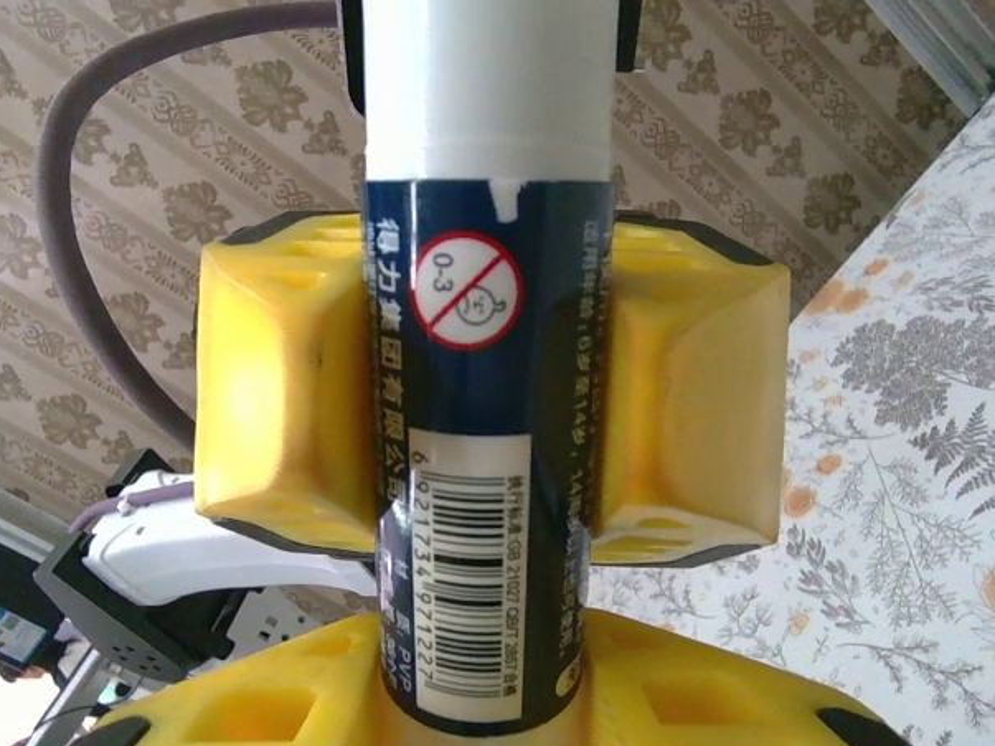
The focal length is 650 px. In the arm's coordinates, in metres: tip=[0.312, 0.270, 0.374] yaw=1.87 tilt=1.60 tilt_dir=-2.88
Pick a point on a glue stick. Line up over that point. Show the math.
Glue stick: at (487, 91)
Where the gripper would land: (479, 641)
Error right in the image ≈ 0.055 m
Error up in the image ≈ -0.014 m (measured parallel to the ground, though from here the point appears above the landing spot)
Image right, in the arm's axes = (cos(yaw), sin(yaw)) = (cos(1.87), sin(1.87)) = (-0.295, 0.956)
Image up, in the arm's axes = (-sin(yaw), cos(yaw)) = (-0.956, -0.295)
Move = error right * image right + error up * image up = 0.055 * (-0.295, 0.956) + (-0.014) * (-0.956, -0.295) = (-0.003, 0.057) m
Goal = tip + move = (0.312, 0.270) + (-0.003, 0.057) = (0.309, 0.327) m
Length of the move = sqrt((-0.003)^2 + 0.057^2) = 0.057 m
Already lined up (within 0.02 m)? 0.057 >= 0.02, so no
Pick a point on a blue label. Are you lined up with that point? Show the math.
Blue label: at (487, 296)
Where the gripper would land: (479, 641)
Error right in the image ≈ 0.043 m
Error up in the image ≈ -0.017 m (measured parallel to the ground, though from here the point appears above the landing spot)
Image right, in the arm's axes = (cos(yaw), sin(yaw)) = (cos(1.87), sin(1.87)) = (-0.295, 0.956)
Image up, in the arm's axes = (-sin(yaw), cos(yaw)) = (-0.956, -0.295)
Move = error right * image right + error up * image up = 0.043 * (-0.295, 0.956) + (-0.017) * (-0.956, -0.295) = (0.004, 0.046) m
Goal = tip + move = (0.312, 0.270) + (0.004, 0.046) = (0.316, 0.316) m
Length of the move = sqrt(0.004^2 + 0.046^2) = 0.046 m
Lined up (within 0.02 m)? 0.046 >= 0.02, so no
